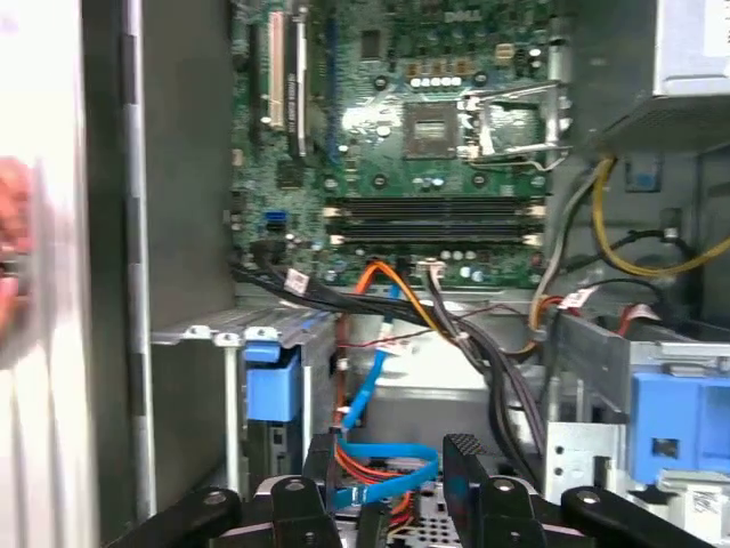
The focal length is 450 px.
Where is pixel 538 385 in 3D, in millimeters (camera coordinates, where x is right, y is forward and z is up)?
(113, 289, -68)

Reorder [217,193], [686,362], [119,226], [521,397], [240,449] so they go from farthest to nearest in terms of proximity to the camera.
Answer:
[217,193] > [521,397] > [240,449] > [119,226] > [686,362]

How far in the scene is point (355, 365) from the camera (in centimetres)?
34.6

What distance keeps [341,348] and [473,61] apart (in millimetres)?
232

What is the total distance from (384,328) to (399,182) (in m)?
0.115

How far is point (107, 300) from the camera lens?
21.7cm

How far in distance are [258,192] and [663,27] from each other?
27.7cm

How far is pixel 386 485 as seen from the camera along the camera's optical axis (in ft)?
0.662

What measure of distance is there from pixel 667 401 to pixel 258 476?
196mm

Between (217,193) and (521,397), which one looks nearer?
(521,397)

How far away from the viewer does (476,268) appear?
343mm

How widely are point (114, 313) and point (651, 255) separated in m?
0.356

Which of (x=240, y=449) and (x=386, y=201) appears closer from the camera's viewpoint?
(x=240, y=449)

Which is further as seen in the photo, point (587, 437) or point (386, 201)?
point (386, 201)

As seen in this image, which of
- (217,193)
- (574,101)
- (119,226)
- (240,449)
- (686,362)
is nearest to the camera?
(686,362)

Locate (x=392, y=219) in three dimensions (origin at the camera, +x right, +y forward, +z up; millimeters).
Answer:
(23, 345, 45)

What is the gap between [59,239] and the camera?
414 mm

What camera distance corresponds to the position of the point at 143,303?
8.76 inches

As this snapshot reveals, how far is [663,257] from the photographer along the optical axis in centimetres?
33.2

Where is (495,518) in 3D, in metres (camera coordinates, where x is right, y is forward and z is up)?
(0.029, 0.098, -0.052)

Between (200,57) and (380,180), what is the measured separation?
0.151 meters

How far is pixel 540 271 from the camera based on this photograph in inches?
13.19

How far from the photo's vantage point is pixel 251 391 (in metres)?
0.226
